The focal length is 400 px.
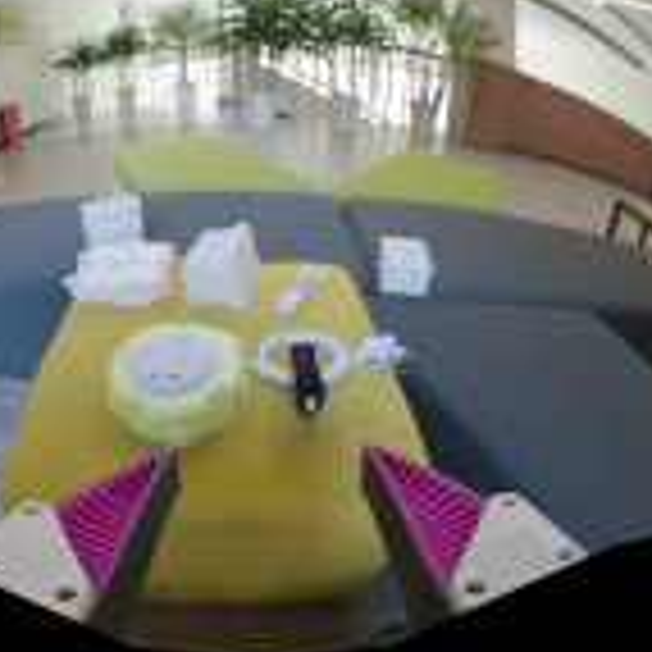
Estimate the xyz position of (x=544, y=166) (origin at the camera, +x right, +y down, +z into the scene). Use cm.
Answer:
(296.0, -197.2, 431.4)

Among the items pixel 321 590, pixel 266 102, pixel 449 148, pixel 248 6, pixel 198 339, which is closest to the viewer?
pixel 198 339

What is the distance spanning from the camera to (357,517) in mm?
322

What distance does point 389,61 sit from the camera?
397.8cm

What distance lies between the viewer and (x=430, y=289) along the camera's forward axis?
0.695 metres

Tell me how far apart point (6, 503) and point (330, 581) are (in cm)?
40.6

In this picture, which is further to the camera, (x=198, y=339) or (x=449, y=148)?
(x=449, y=148)

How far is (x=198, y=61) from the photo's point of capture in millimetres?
4538

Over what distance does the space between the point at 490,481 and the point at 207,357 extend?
0.365 metres

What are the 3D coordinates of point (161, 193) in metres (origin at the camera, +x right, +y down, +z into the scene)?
(-0.434, -0.356, 0.965)

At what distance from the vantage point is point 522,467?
412 millimetres

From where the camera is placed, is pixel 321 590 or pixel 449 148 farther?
pixel 449 148

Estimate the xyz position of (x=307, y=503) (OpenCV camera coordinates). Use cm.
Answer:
(-1.1, 15.1, 31.6)

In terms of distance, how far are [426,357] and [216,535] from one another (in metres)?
0.366

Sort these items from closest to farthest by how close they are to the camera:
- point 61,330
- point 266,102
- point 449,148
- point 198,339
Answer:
1. point 198,339
2. point 61,330
3. point 266,102
4. point 449,148

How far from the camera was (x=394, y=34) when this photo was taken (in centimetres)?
331.0

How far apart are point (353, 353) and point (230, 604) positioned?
47.5cm

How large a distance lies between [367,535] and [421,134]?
4.757 m

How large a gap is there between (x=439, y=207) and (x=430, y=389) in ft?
2.238

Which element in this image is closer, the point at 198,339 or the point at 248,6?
the point at 198,339

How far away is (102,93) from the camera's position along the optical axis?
463.1 centimetres

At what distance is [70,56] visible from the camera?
4034 millimetres

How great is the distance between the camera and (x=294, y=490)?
1.066ft
